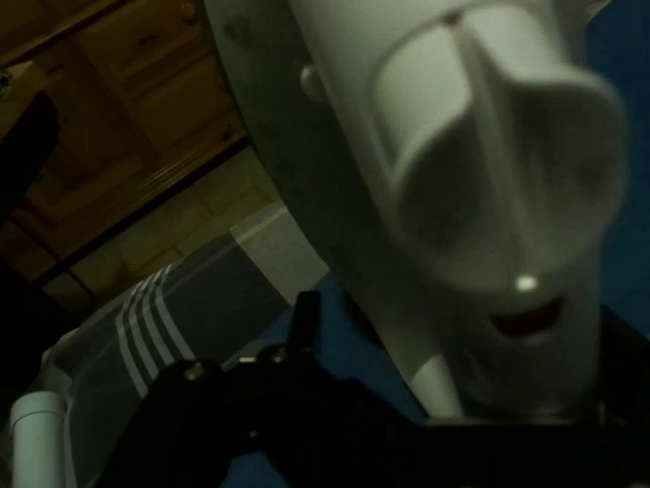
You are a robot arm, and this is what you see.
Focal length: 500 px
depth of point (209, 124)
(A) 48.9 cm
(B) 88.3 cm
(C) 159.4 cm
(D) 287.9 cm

(C)

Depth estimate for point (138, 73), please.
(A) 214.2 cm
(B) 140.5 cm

(B)

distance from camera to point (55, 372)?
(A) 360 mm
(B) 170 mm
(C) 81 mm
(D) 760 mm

(A)

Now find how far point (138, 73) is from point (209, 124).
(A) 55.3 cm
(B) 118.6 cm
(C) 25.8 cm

(C)

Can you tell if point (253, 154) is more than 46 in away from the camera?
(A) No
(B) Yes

(B)

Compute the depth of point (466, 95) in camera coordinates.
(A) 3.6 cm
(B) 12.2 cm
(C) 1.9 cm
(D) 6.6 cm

(D)

